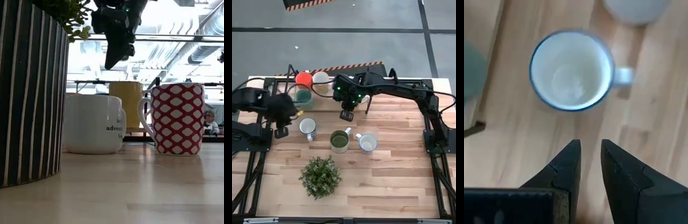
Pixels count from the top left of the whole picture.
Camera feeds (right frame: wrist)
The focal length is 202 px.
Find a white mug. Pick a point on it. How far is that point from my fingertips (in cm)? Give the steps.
Where the fingertips would meet: at (592, 149), depth ≈ 11.0 cm
White mug: at (572, 70), depth ≈ 30.4 cm
Forward = object depth − fingertip depth = 30.4 − 11.0 = 19.4 cm
Right of the fingertips ≈ -1.2 cm
Down from the fingertips ≈ -8.4 cm
Distance = √(forward² + right² + down²) = √(19.4² + (-1.2)² + (-8.4)²) = 21.2 cm
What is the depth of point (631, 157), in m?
0.08
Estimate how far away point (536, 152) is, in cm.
30.9
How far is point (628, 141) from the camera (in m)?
0.31
